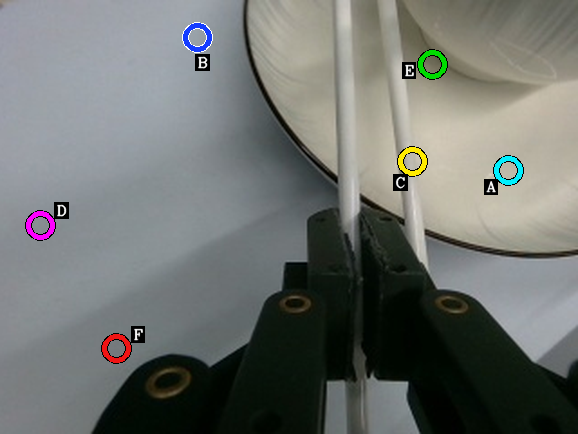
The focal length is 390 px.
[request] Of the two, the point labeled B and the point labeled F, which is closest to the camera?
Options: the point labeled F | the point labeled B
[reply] the point labeled F
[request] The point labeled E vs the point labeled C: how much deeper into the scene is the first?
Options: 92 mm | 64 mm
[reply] 64 mm
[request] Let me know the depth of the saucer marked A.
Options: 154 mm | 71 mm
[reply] 154 mm
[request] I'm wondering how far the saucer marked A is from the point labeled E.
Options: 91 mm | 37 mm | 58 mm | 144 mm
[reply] 58 mm
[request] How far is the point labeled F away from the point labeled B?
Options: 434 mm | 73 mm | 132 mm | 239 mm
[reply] 132 mm
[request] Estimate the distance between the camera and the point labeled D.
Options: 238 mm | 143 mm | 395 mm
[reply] 143 mm
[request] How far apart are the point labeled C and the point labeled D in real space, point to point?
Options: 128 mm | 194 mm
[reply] 128 mm
